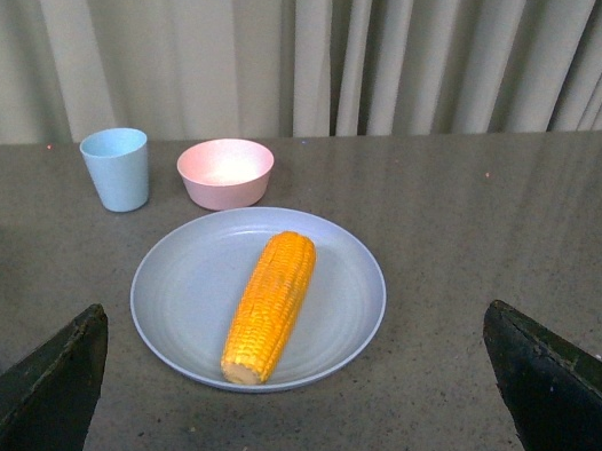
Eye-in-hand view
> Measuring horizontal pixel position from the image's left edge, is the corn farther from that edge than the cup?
Yes.
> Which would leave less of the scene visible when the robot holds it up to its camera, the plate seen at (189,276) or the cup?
The plate.
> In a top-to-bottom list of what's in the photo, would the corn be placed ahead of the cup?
No.
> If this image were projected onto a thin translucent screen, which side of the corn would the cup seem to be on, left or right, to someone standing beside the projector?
Left.
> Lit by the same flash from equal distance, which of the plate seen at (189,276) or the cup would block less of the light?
The cup.
